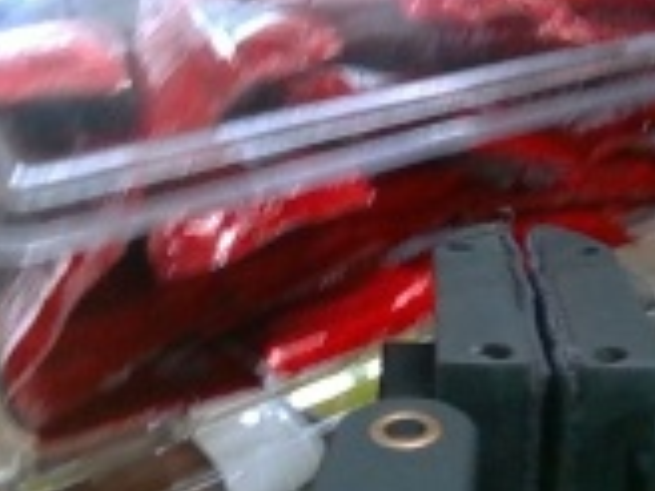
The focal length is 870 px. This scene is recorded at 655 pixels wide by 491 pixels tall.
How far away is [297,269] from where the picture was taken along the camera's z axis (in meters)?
0.11

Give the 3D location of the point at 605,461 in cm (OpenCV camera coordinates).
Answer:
(2.8, 2.2, 8.2)

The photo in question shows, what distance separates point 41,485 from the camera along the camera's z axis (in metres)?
0.20

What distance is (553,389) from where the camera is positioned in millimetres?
85

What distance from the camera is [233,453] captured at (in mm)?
241

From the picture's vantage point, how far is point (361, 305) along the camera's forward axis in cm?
11.2

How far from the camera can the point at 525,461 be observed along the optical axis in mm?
83

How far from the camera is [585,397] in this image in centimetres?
8.1

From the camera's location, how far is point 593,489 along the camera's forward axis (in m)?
0.08

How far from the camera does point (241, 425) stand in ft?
0.80
